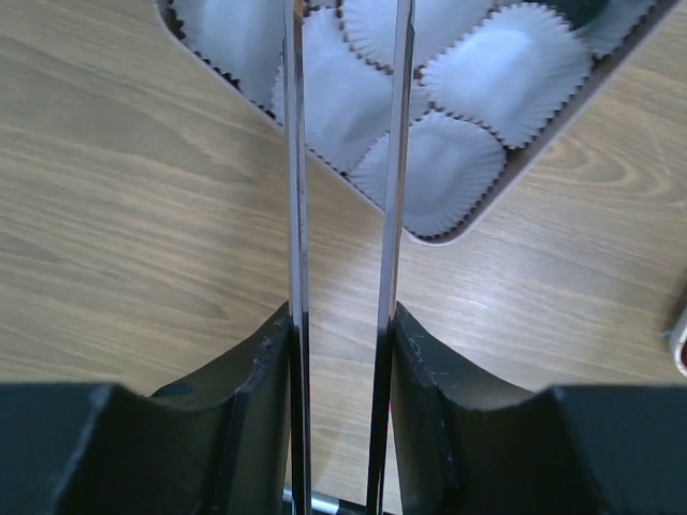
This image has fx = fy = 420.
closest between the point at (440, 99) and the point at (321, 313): The point at (440, 99)
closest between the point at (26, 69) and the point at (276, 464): The point at (276, 464)
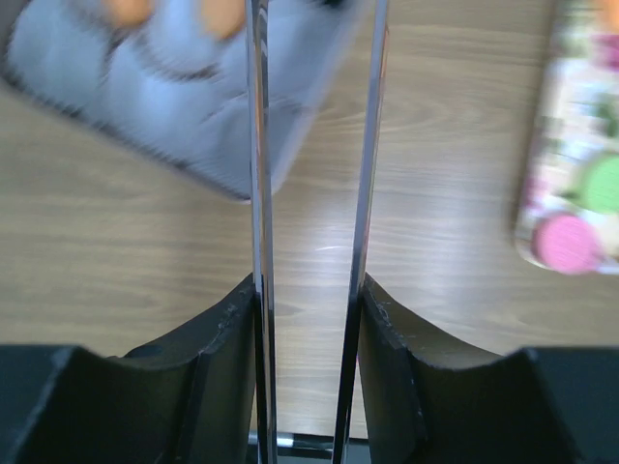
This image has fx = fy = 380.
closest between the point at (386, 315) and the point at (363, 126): The point at (386, 315)
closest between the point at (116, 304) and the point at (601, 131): The point at (601, 131)
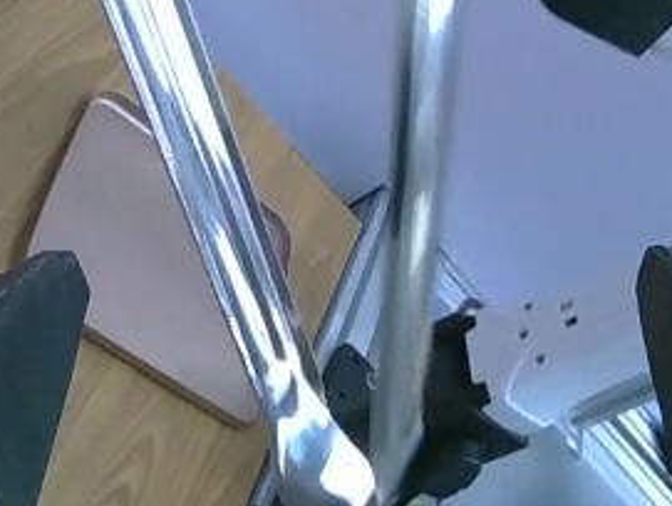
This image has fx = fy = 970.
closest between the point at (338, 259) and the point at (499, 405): The point at (499, 405)
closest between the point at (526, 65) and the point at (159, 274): The point at (159, 274)
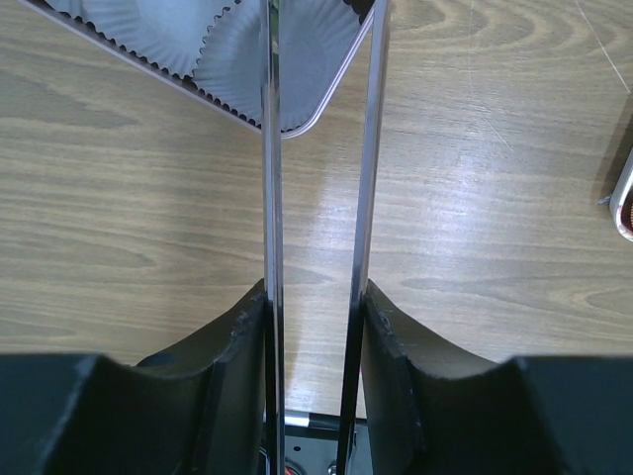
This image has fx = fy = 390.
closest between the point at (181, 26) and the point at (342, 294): The point at (181, 26)
